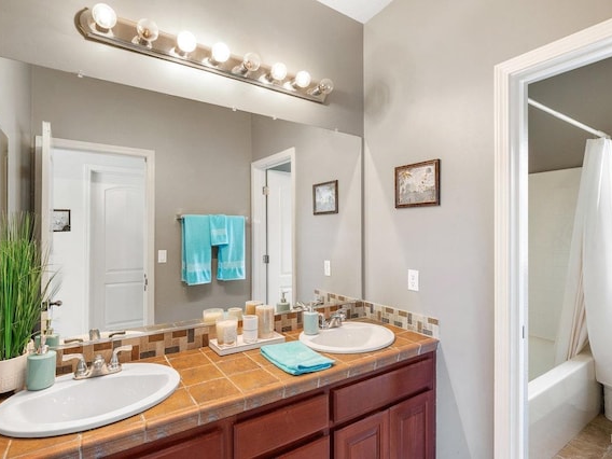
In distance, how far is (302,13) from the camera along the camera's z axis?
75.4 inches

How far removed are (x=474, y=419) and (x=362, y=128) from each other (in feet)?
5.54

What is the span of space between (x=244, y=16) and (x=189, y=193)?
93 centimetres

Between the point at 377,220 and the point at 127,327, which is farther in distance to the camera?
the point at 377,220

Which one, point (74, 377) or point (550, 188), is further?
point (550, 188)

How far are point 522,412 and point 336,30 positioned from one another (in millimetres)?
2195

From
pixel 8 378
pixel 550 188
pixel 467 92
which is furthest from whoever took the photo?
pixel 550 188

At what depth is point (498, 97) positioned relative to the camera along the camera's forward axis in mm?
1460

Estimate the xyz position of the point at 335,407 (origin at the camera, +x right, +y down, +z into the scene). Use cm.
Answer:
(12, 71, 135)

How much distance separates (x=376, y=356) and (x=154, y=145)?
53.1 inches

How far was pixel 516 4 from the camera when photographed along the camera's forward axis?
55.7 inches

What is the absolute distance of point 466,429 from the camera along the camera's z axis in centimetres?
160

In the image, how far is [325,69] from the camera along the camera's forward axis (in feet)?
6.58

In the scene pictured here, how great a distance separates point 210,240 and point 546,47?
1.66m

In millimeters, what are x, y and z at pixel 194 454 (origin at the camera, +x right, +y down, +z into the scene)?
(-338, 682, 1039)

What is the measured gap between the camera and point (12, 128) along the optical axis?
1260mm

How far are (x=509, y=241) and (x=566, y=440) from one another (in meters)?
1.70

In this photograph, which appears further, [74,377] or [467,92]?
[467,92]

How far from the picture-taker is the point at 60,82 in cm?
132

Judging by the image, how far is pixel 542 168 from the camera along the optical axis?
301 centimetres

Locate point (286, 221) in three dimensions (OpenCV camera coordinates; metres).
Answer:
(-0.11, -0.05, 1.97)

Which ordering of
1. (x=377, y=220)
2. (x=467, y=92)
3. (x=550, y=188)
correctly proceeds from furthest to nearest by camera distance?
(x=550, y=188), (x=377, y=220), (x=467, y=92)

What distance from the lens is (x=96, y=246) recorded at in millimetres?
1411
